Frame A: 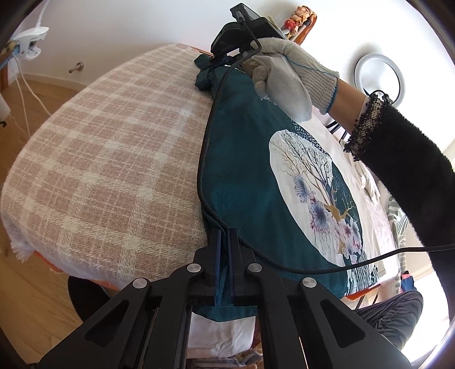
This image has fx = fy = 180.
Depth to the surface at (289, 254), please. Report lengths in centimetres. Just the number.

15.2

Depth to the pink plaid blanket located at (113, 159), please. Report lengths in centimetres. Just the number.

12.6

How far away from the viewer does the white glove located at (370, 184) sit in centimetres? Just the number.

45.3

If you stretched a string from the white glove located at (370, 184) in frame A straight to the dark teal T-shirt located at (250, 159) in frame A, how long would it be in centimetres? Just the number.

54.1

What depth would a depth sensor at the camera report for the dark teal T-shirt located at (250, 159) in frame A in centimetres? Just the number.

19.8

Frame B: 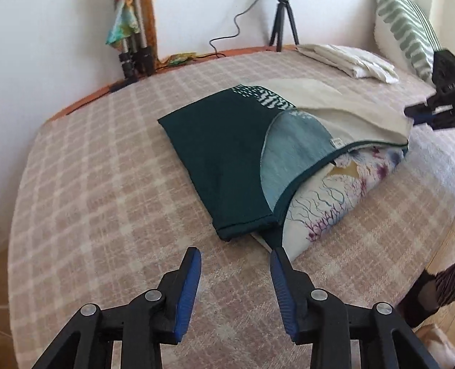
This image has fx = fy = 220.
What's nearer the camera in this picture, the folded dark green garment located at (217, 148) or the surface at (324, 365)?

surface at (324, 365)

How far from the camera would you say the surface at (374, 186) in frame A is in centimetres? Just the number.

51.4

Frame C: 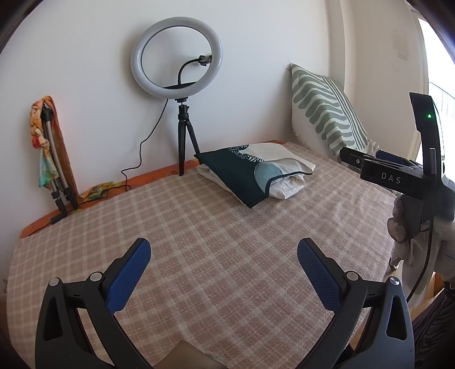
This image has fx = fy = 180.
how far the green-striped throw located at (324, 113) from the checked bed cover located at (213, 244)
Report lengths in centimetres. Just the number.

71.1

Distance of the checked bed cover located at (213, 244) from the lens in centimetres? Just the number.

29.0

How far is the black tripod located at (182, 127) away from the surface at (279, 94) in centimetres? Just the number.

52.0

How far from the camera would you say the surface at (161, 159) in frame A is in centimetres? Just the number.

14.8

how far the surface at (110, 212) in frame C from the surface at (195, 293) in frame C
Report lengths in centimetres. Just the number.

29.6

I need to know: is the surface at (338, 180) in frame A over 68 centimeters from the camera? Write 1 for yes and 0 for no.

0

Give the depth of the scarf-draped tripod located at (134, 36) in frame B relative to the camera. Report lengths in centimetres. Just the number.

38.4

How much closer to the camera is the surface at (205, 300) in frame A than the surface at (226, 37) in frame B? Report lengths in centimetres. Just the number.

46.8

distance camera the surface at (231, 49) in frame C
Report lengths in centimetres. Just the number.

47.5

